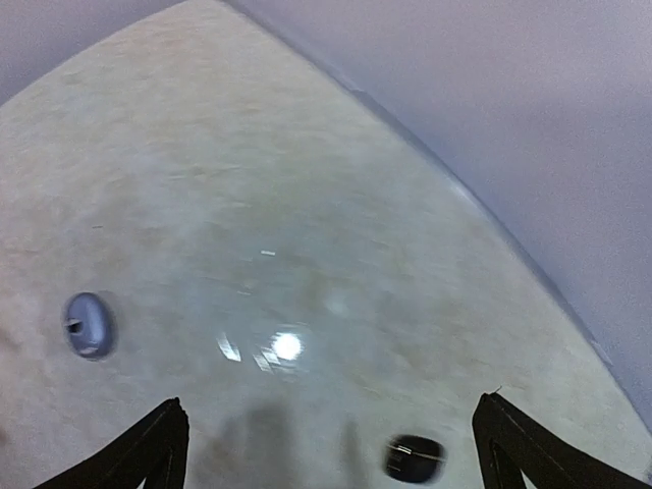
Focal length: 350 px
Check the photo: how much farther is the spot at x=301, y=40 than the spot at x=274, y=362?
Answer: About 16.5cm further away.
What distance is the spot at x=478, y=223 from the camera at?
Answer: It's about 38.6cm away.
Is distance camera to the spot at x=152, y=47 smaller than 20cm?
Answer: no
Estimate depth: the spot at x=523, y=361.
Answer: 32.8cm.
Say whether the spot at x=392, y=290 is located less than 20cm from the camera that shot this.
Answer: no
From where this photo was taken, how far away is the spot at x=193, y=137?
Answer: It's roughly 37.4cm from the lens.
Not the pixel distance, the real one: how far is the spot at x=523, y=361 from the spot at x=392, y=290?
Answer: My estimate is 17.4cm.
